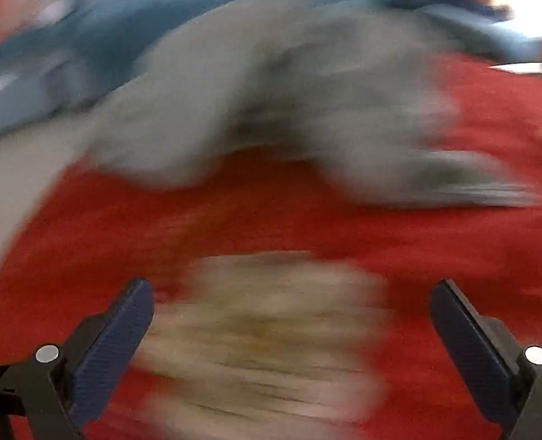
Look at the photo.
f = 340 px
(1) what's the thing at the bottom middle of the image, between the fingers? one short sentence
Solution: It's a blurry, crumpled beige item that looks like cloth.
(2) I need to know which is nearer the camera, point x=444, y=33 or the spot at x=490, y=223.
Solution: the spot at x=490, y=223
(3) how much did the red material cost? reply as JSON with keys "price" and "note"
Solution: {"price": null, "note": "can't tell the price from a photo"}
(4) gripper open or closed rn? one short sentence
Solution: The gripper is open.
